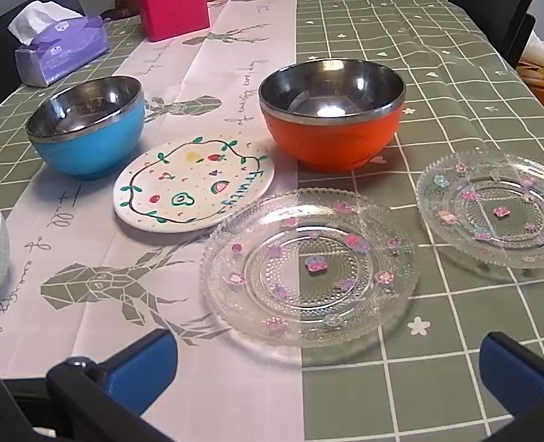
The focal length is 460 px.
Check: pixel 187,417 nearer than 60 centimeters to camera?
yep
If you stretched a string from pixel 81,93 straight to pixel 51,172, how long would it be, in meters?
Straight line: 0.093 meters.
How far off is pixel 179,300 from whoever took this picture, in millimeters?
Depth: 317 millimeters.
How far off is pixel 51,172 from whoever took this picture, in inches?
Maybe 19.0 inches.
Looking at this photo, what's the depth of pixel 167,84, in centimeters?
62.4 centimeters from the camera.
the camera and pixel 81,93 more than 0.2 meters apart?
yep
